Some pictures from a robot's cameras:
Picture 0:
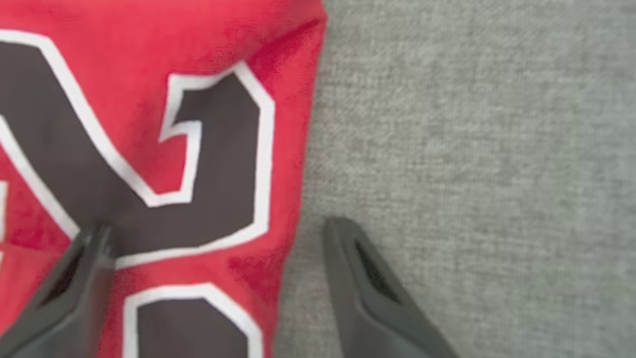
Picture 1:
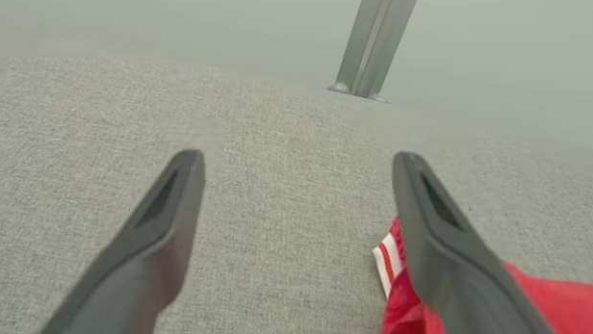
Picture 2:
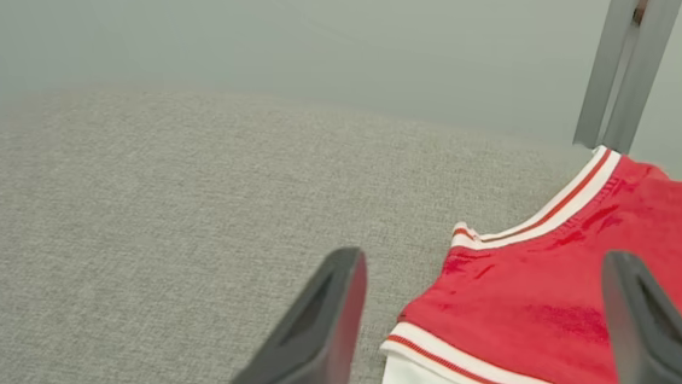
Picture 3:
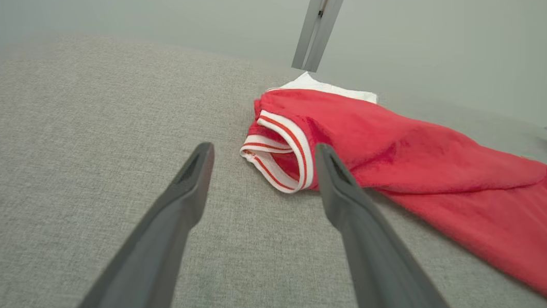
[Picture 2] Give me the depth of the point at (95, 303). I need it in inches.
10.7
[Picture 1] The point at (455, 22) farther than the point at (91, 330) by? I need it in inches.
26.1
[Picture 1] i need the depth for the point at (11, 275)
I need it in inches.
8.4
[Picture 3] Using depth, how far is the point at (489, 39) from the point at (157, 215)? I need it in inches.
38.2
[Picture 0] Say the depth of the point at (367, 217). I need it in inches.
3.8
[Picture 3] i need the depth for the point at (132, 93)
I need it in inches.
10.2
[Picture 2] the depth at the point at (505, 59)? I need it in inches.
28.9
